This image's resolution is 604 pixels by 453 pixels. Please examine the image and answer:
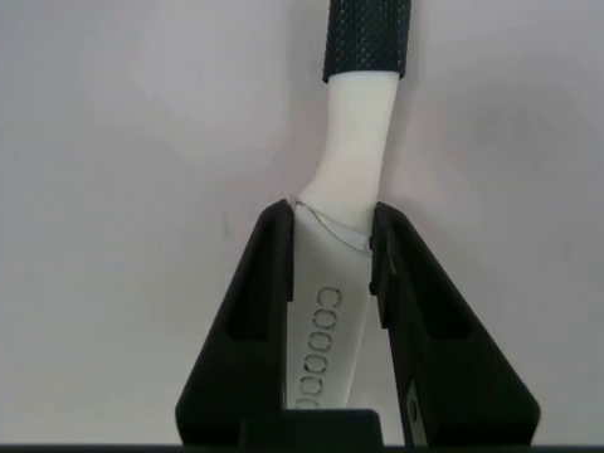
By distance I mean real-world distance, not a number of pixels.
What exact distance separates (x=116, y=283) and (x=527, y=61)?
152 millimetres

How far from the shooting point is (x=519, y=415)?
0.213 feet

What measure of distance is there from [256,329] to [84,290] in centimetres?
9.4

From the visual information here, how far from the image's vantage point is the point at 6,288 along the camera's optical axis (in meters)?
0.149

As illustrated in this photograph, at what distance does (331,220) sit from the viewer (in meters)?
0.123

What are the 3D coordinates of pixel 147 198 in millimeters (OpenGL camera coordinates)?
(-52, 9, -137)

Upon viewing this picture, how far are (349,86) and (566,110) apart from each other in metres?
0.067

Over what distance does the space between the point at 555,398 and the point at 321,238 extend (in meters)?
0.104

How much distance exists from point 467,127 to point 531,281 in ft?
0.183

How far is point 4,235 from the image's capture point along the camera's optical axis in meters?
0.143

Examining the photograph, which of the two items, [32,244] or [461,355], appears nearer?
[461,355]

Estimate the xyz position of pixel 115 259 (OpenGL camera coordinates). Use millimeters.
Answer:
(-66, -12, -144)

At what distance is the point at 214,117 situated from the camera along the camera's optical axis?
5.06 inches

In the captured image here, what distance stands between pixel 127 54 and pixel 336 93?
65 millimetres

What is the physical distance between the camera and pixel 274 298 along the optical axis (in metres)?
0.089

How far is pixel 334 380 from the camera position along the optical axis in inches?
5.47

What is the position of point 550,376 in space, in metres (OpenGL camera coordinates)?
(0.087, -0.053, -0.143)

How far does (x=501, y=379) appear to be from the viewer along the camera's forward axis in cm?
7.2

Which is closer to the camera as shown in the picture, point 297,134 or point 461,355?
point 461,355

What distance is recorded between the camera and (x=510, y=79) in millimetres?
121
